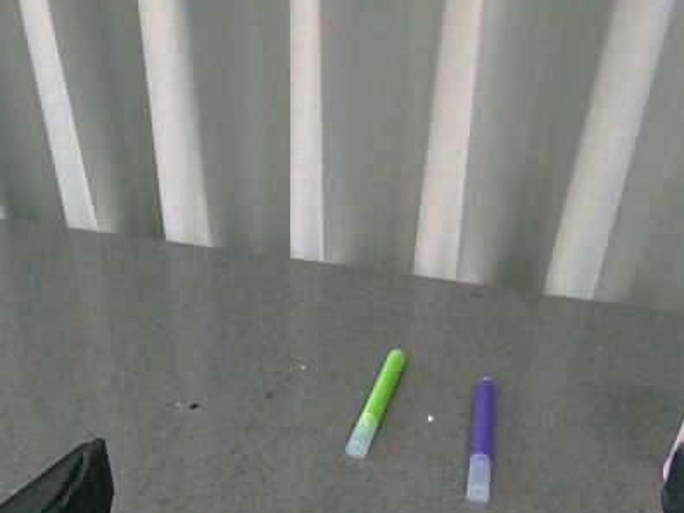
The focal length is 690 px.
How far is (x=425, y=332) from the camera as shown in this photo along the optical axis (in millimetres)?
655

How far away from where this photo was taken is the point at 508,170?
704 mm

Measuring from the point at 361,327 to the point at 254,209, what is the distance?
0.216m

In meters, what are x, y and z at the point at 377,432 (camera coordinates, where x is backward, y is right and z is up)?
(-0.520, 0.027, -0.135)

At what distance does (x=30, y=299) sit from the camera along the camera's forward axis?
26.80 inches

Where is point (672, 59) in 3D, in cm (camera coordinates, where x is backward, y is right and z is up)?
(-61.5, 28.2, 16.7)

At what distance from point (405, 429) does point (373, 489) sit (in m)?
0.071

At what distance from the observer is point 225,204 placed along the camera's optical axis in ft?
2.582

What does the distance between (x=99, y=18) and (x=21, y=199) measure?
26.8cm

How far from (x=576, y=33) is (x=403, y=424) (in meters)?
0.388

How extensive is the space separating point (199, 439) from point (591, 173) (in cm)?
44.3

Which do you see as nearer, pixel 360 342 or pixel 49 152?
pixel 360 342

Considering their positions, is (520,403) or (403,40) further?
(403,40)

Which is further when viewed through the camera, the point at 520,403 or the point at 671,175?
the point at 671,175

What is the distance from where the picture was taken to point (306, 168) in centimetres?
72.3

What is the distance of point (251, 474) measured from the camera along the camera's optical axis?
0.472 metres

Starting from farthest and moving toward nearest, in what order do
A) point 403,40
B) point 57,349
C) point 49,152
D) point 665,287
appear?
point 49,152 > point 665,287 > point 403,40 > point 57,349

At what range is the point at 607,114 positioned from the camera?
0.649m

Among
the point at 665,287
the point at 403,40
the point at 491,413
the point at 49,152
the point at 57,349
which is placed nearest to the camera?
the point at 491,413

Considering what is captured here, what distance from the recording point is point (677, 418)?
557 millimetres

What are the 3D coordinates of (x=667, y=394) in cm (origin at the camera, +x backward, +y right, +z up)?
(-58.7, 27.8, -11.8)

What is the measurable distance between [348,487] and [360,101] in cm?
39.1

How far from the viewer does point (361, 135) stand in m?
0.719
